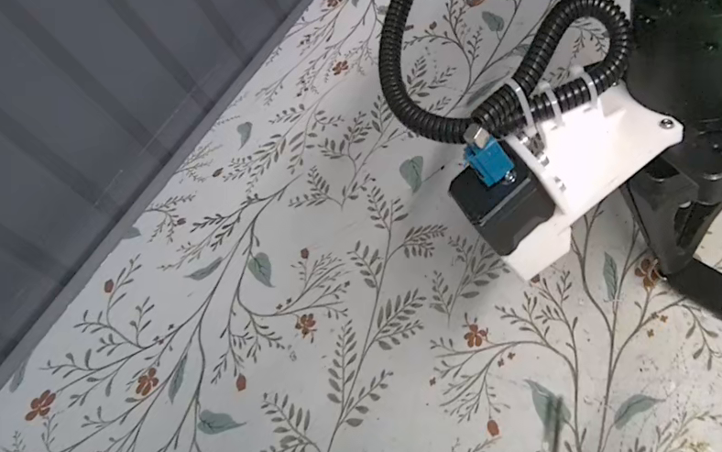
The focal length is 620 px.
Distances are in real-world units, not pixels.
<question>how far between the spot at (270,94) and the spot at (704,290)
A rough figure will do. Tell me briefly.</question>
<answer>Looks like 15 inches.</answer>
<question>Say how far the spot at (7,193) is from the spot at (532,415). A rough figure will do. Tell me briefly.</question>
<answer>~16 inches</answer>
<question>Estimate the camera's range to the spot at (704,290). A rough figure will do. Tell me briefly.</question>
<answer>It's about 12 inches away.</answer>
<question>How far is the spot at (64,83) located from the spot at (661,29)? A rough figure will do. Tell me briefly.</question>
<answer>Around 18 inches.</answer>
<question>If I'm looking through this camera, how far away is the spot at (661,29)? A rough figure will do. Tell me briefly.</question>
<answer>8 inches or so.</answer>
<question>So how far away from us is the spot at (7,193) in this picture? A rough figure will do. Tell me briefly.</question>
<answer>Around 21 inches.</answer>
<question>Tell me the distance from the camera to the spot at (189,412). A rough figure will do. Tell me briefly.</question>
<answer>17 inches or so.</answer>
